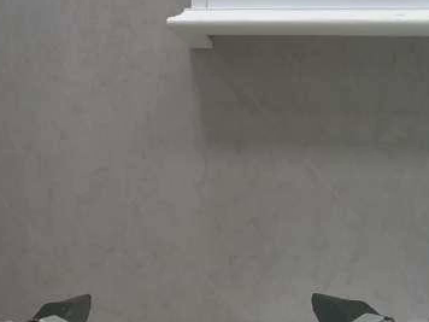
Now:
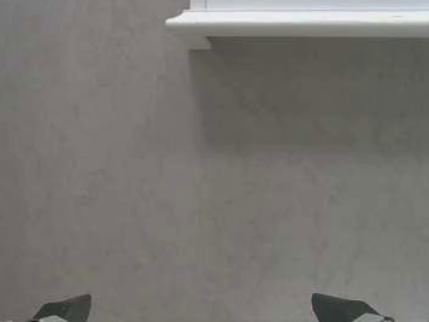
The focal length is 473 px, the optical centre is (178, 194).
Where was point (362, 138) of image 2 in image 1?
[363, 137]
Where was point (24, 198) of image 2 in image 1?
[25, 197]
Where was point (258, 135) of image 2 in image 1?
[259, 134]
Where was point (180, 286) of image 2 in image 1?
[180, 285]
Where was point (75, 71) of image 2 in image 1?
[75, 70]
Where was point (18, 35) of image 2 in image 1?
[19, 34]
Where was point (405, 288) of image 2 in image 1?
[406, 288]
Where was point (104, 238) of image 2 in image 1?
[104, 237]
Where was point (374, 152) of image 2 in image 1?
[375, 151]
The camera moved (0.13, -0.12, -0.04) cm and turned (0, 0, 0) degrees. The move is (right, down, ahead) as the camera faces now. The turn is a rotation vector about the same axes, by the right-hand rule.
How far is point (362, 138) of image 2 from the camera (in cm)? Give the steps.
Same point in image 1: (363, 137)
Lens distortion: small
Corrected for the turn = (363, 137) rotated by (0, 0, 0) degrees = (363, 137)
Parallax in x = 363 - 362 = 1 px, too small to triangulate
Depth by eye: about 57.2 cm
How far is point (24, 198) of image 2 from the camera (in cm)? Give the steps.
Same point in image 1: (25, 197)
Lens distortion: small
Corrected for the turn = (25, 197) rotated by (0, 0, 0) degrees = (25, 197)
Parallax in x = 25 - 24 = 1 px, too small to triangulate
Depth by eye: about 67.4 cm
